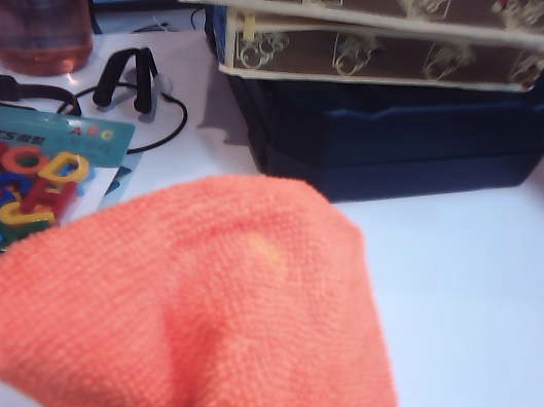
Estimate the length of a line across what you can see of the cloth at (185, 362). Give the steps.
True span ≈ 7.8 cm
Edge pixels: (34, 397), (377, 320)
Span in the image = sqrt((377 - 34)^2 + (397 - 320)^2) = 352 px
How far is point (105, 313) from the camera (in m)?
0.087
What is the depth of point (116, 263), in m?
0.092
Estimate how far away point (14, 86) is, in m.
0.435
